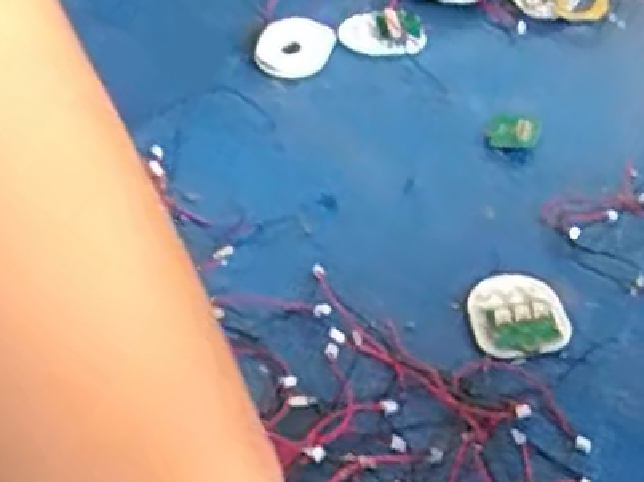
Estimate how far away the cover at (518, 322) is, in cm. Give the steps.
Edges: (465, 317), (569, 317)
Physical size ≈ 5.5 cm
Apparent size = 569 - 465 = 104 px
Focal length ≈ 1060 px
Depth = focal length · physical size / apparent size = 1060 · 5.5 / 104 = 56.1 cm
